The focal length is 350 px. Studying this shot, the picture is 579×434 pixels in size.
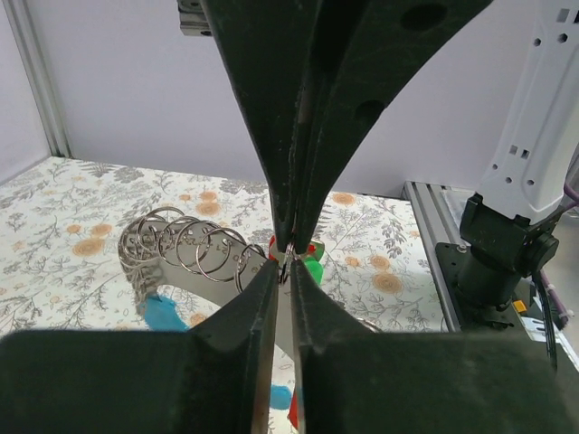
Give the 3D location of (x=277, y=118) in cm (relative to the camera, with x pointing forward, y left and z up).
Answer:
(9.5, 0.4, 2.8)

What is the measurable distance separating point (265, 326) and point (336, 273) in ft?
1.302

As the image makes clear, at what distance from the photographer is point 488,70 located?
592mm

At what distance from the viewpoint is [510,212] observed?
1.122 feet

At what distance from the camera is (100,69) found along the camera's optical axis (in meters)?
0.662

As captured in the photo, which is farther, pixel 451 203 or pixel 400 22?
pixel 451 203

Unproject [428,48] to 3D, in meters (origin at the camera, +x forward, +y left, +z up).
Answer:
(0.072, -0.028, 0.036)

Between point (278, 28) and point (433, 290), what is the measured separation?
45.1cm

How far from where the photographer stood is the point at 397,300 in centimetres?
43.7

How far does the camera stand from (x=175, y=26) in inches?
23.90

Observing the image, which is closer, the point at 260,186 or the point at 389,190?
the point at 260,186

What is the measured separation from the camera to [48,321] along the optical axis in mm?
372

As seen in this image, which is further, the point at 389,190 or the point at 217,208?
the point at 389,190

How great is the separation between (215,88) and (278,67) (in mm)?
636

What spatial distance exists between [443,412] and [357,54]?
6.7cm

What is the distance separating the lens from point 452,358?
0.033 metres

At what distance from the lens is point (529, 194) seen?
0.320 metres
